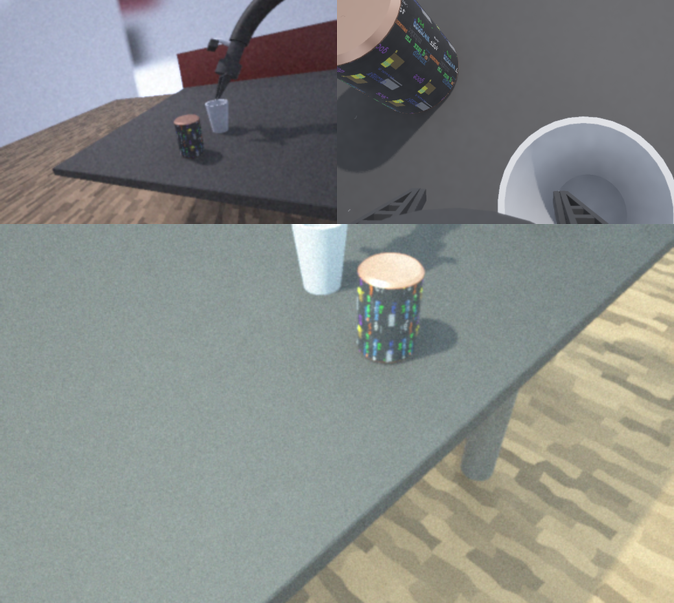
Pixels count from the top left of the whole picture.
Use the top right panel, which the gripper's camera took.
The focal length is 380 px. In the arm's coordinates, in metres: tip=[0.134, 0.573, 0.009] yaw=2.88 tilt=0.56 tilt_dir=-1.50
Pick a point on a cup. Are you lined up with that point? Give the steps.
Cup: pixel (590, 174)
Going straight down, the gripper lands at: (502, 198)
Gap right in the image ≈ 0.039 m
Gap up in the image ≈ 0.022 m
Image right, in the arm's axes = (cos(yaw), sin(yaw)) = (cos(2.88), sin(2.88)) = (-0.966, 0.259)
Image up, in the arm's axes = (-sin(yaw), cos(yaw)) = (-0.259, -0.966)
Move = gap right × image right + gap up × image up = 0.039 × (-0.966, 0.259) + 0.022 × (-0.259, -0.966) = (-0.043, -0.011) m
New position = tip + move = (0.134, 0.573) + (-0.043, -0.011) = (0.091, 0.562) m
Distance to move = √((-0.043)² + (-0.011)²) = 0.044 m
Lined up (within 0.02 m)? 0.044 ≥ 0.02, so no
